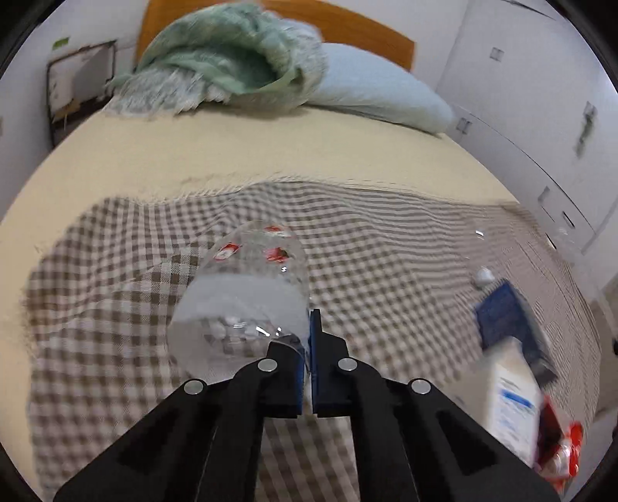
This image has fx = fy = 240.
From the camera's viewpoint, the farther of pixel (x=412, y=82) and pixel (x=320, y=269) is pixel (x=412, y=82).
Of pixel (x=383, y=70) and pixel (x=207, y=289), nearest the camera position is pixel (x=207, y=289).
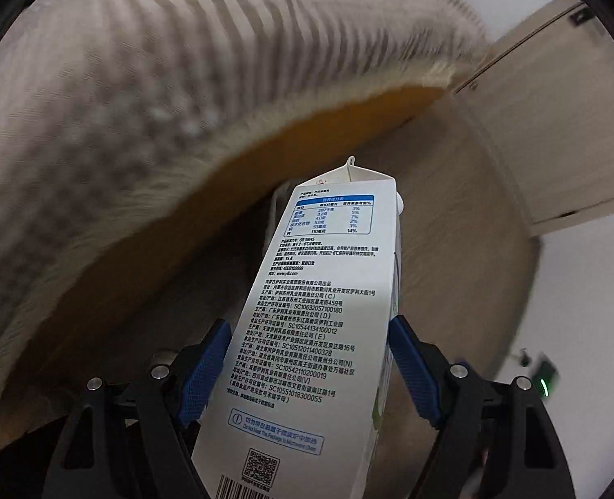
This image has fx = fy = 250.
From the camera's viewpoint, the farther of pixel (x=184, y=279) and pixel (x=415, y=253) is pixel (x=415, y=253).
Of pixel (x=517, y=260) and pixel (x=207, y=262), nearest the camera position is pixel (x=207, y=262).
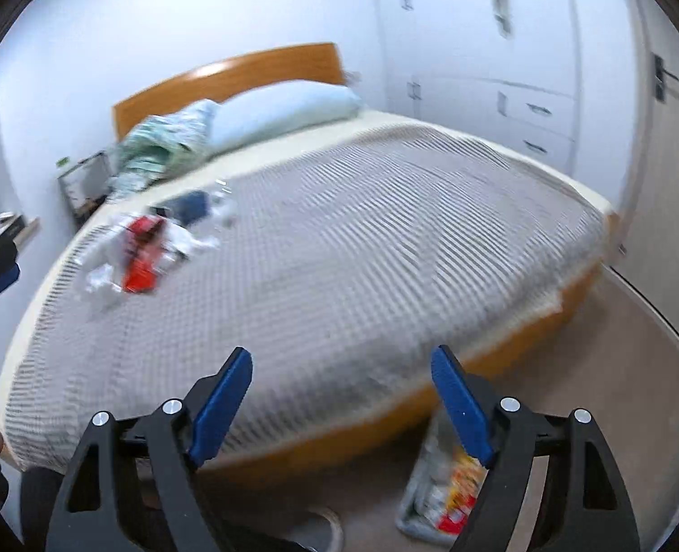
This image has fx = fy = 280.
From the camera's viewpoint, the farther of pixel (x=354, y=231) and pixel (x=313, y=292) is pixel (x=354, y=231).
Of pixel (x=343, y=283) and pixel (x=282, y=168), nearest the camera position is pixel (x=343, y=283).
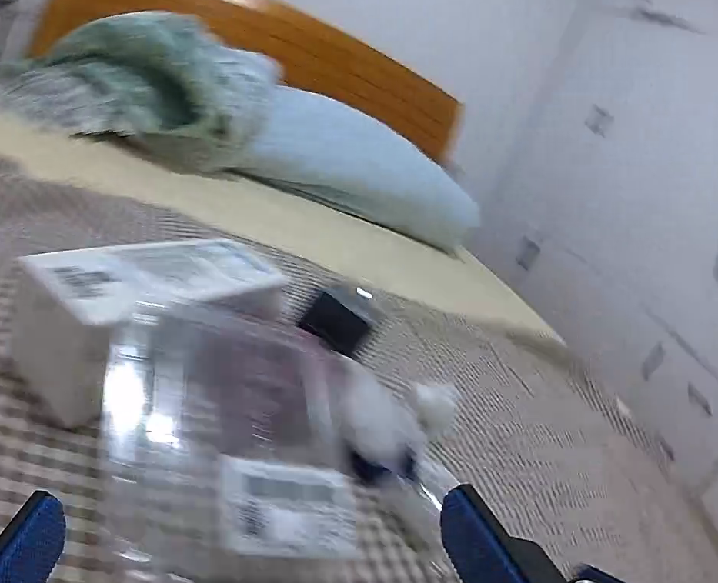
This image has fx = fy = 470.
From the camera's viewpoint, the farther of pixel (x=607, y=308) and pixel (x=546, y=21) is pixel (x=546, y=21).
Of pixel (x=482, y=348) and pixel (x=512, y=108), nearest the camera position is pixel (x=482, y=348).
